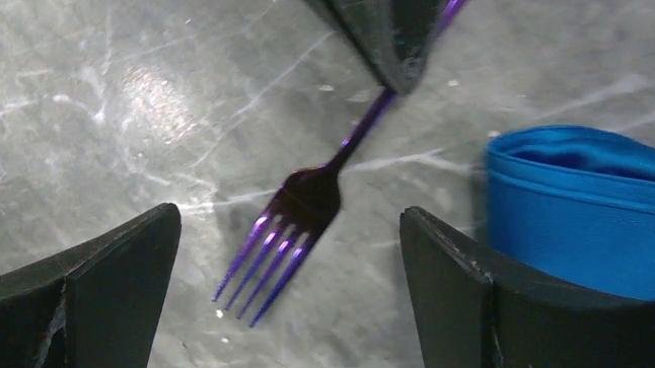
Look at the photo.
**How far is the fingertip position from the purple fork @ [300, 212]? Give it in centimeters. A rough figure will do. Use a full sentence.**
Right now, the purple fork @ [300, 212] is 2 cm from the gripper tips.

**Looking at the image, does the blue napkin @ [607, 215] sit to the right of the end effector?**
Yes.

